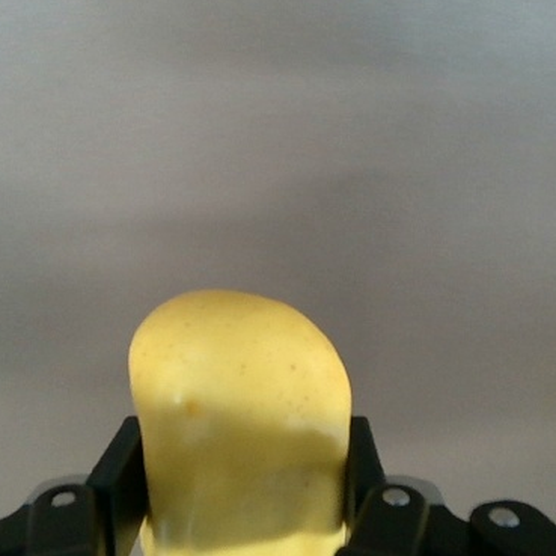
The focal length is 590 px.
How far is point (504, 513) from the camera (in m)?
0.107
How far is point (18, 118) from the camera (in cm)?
23.5
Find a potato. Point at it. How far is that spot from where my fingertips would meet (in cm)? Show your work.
Where the fingertips would meet: at (246, 471), depth ≈ 16.4 cm
Potato: at (240, 386), depth ≈ 11.9 cm
Forward = object depth - fingertip depth = 11.9 - 16.4 = -4.5 cm
Right of the fingertips ≈ 0.2 cm
Down from the fingertips ≈ -3.4 cm
Total distance = √(forward² + right² + down²) = √((-4.5)² + 0.2² + (-3.4)²) = 5.6 cm
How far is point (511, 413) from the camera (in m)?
0.362
